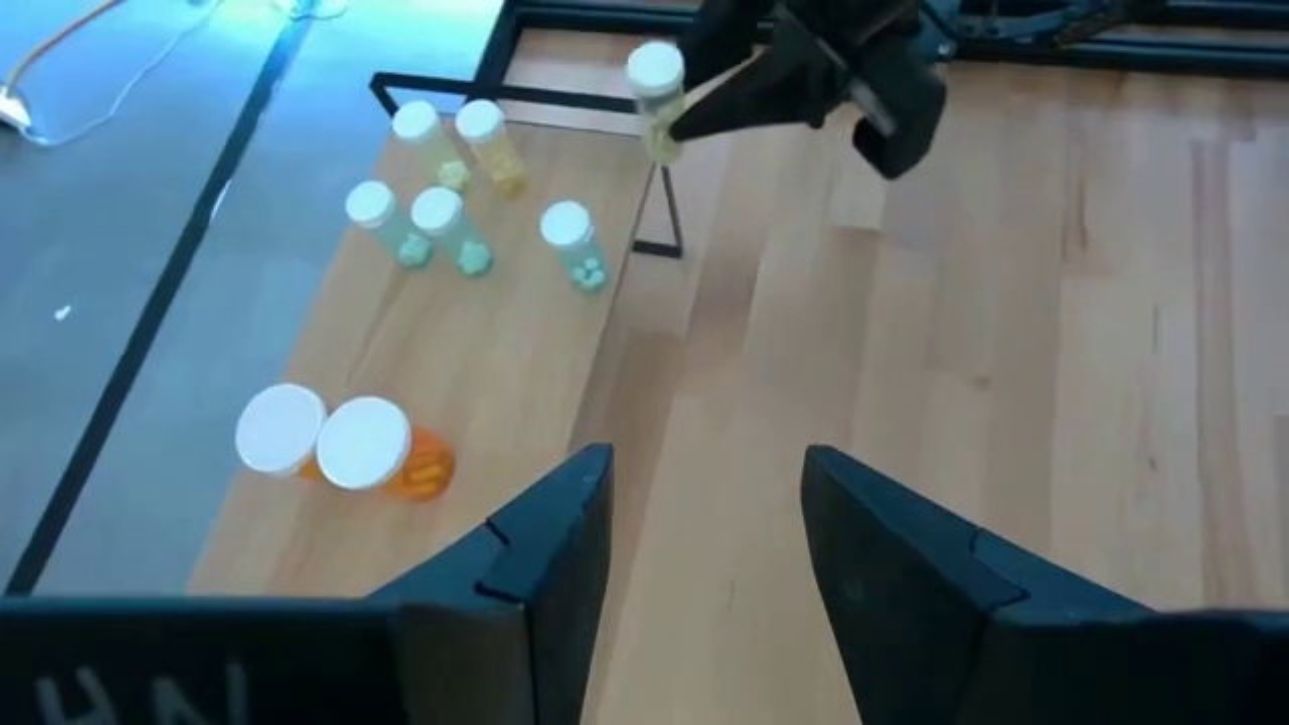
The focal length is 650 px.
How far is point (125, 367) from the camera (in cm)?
153.9
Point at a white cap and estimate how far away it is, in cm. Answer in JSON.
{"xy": [278, 423], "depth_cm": 32.4}
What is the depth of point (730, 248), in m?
0.564
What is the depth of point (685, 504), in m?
0.493
